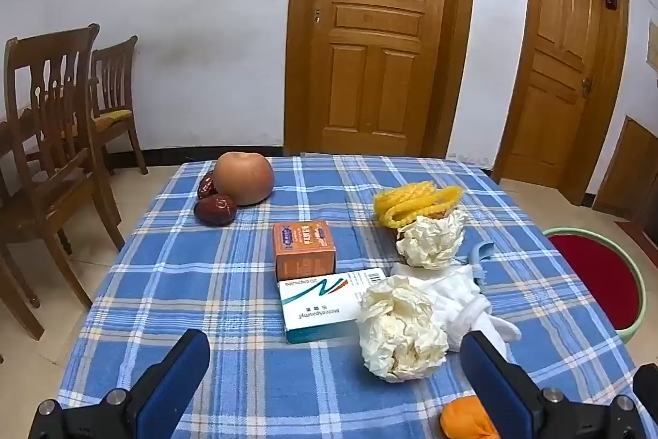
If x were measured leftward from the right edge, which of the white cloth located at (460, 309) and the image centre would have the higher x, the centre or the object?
the centre
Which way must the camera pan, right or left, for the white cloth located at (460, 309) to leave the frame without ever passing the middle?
left
